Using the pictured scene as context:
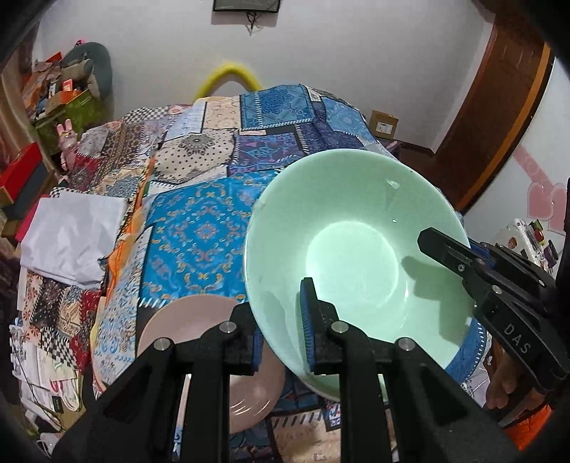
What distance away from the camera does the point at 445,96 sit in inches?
55.47

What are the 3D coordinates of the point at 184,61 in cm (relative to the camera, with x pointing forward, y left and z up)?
(100.6, 67.2, 111.9)

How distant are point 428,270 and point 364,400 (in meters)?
0.124

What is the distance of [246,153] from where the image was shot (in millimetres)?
545

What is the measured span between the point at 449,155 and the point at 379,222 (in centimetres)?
235.6

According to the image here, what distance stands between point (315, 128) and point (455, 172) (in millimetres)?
1891

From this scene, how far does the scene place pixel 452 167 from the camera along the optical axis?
5.481 ft

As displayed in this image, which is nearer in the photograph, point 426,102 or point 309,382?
point 309,382

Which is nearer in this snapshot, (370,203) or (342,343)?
(342,343)

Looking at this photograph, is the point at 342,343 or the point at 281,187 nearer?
the point at 342,343

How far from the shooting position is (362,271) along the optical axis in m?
0.145

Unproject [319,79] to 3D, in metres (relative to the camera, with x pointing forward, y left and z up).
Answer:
(1.309, -0.243, 1.101)

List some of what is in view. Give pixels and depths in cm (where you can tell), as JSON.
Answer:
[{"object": "folded white cloth", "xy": [71, 238]}, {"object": "large mint-green bowl", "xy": [353, 249], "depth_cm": 14.9}, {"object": "pink plate", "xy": [199, 321], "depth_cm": 21.3}]

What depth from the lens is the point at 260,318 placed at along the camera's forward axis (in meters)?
0.081

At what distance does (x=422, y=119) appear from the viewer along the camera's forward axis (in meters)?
1.650

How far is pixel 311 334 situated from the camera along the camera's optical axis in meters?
0.077

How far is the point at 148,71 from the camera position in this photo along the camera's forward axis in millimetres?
966

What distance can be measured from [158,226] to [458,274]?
382 millimetres
